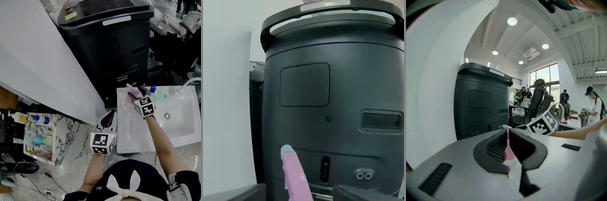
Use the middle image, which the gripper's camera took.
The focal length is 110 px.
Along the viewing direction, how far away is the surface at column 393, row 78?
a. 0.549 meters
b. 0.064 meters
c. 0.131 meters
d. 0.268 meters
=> d
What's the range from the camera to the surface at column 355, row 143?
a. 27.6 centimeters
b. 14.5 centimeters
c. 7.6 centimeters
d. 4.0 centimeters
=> a
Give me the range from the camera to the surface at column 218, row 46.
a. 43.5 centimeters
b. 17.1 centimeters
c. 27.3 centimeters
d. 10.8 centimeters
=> c
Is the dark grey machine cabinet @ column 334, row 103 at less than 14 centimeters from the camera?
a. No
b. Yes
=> a
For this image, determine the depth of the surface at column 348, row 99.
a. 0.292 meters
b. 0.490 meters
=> a
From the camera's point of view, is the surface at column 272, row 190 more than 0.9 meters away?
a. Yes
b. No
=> b
